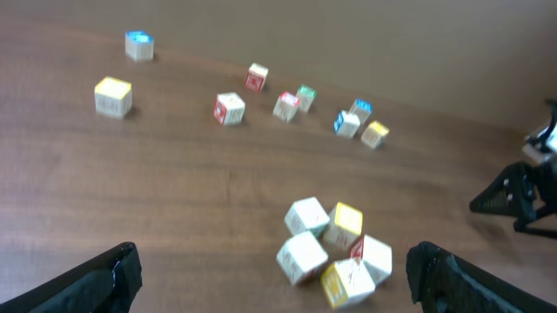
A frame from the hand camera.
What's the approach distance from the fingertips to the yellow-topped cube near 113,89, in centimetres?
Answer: 25.4
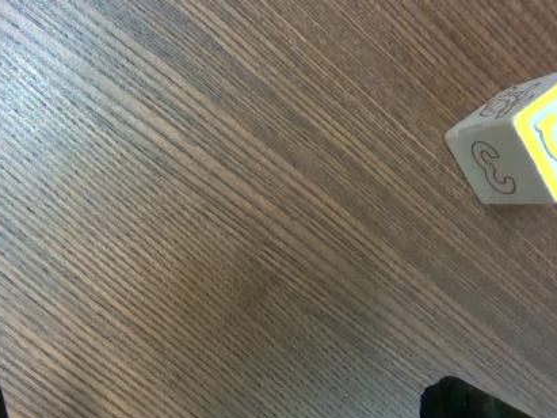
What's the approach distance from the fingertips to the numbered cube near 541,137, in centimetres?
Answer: 5.7
